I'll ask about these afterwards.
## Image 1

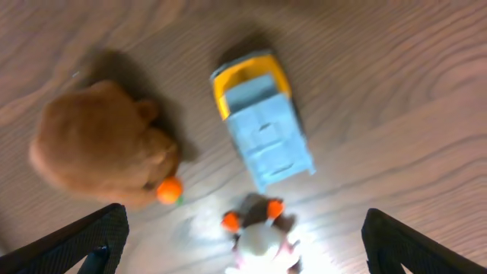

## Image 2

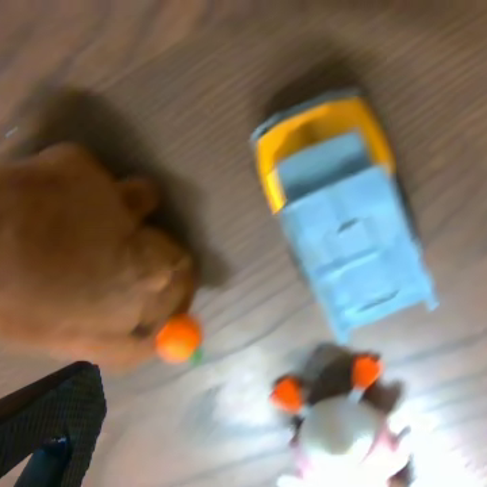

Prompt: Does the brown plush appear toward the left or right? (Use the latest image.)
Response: Left.

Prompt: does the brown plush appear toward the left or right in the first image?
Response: Left.

